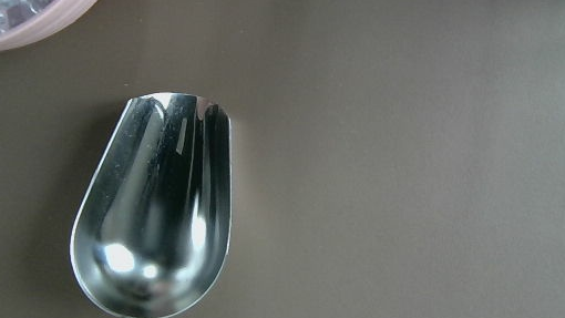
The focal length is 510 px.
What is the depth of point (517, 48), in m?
0.359
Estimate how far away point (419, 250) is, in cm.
35.5
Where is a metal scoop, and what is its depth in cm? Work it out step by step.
Pixel: (160, 205)
Endpoints: (75, 218), (216, 278)
Size in pixels = sqrt((216 - 75)**2 + (278 - 218)**2) = 153 px
Real size ~ 9.6 cm
Distance = focal length * real size / size in pixels = 510 * 9.6 / 153 = 32.0 cm
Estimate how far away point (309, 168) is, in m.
0.358
